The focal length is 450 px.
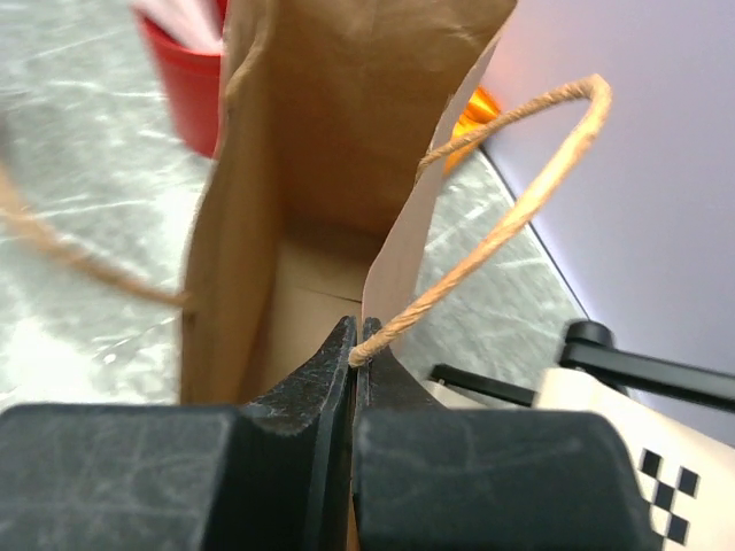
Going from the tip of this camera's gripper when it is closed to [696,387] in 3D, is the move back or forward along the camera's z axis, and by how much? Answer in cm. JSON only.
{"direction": "forward", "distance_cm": 6.6}

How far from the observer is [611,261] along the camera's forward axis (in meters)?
0.473

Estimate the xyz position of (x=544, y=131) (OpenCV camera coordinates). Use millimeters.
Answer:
(178, -149, 474)

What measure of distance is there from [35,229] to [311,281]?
26.2 centimetres

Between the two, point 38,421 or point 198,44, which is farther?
point 198,44

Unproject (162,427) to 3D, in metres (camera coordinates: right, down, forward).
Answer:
(-0.016, 0.011, 0.033)

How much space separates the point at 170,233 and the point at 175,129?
0.373 ft

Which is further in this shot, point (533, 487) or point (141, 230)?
point (141, 230)

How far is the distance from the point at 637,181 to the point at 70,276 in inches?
20.69

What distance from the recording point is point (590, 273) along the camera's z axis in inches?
19.90

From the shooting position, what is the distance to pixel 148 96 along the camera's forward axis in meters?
0.473

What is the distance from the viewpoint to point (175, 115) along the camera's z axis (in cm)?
42.7

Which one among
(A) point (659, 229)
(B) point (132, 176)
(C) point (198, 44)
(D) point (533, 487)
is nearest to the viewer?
(D) point (533, 487)

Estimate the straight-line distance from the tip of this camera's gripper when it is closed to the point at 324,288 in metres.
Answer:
0.264

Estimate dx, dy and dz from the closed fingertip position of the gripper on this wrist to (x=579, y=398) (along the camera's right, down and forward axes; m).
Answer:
(0.111, 0.047, 0.083)

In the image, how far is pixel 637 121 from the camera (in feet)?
1.260

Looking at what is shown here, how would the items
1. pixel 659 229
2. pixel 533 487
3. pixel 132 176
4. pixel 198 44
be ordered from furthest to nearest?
pixel 132 176 → pixel 659 229 → pixel 198 44 → pixel 533 487

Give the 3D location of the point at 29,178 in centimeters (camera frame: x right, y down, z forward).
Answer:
(-32.9, -9.0, 42.4)

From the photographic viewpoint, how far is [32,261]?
405 mm

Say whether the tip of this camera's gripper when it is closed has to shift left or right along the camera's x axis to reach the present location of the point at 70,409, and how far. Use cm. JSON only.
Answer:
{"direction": "left", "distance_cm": 1.8}

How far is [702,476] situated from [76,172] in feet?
1.794

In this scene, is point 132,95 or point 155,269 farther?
point 132,95

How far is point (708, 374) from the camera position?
216 millimetres

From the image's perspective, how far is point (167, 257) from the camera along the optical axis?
1.419ft

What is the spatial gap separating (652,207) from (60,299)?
542mm

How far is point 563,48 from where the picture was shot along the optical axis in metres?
0.412

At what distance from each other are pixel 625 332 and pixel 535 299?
4.08 inches
